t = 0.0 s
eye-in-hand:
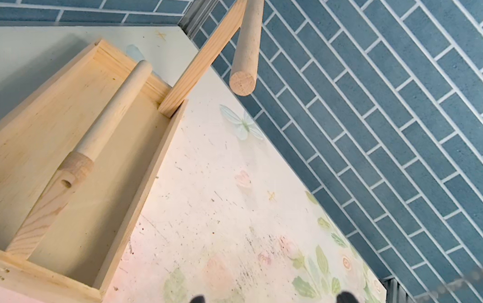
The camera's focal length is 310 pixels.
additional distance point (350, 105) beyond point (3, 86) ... 0.248 metres
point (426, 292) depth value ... 0.684 metres
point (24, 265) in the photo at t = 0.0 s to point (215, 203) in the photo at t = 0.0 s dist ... 0.248 metres
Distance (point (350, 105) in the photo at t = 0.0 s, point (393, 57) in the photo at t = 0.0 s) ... 0.120 metres
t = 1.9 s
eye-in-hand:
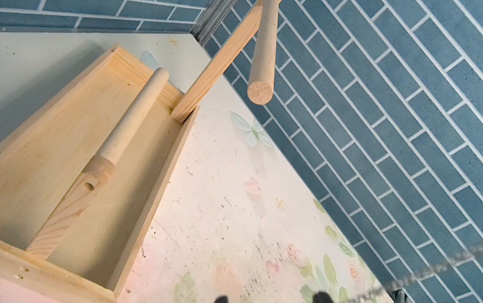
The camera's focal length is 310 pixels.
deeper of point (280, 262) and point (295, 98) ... Point (295, 98)
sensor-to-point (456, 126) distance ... 0.530 metres
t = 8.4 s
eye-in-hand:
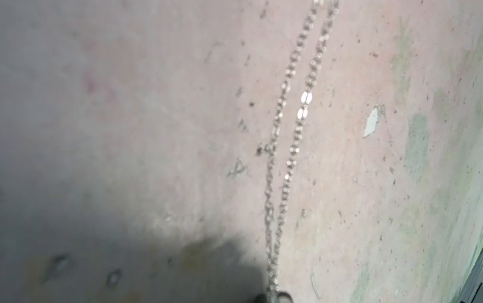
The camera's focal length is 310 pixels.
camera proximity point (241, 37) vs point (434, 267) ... Point (241, 37)
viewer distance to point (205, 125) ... 0.069 metres
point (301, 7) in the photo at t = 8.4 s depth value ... 0.078 metres
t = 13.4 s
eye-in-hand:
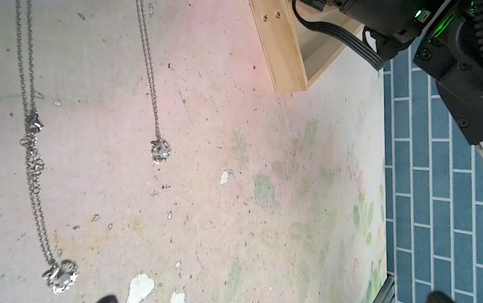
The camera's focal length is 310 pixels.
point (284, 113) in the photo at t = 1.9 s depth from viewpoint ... 0.708 metres
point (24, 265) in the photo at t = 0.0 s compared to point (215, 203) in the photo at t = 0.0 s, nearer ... Point (24, 265) in the photo at t = 0.0 s
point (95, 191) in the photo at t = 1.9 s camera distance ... 0.213 metres
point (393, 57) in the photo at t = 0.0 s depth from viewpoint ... 0.542 metres
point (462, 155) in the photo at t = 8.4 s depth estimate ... 0.250 metres
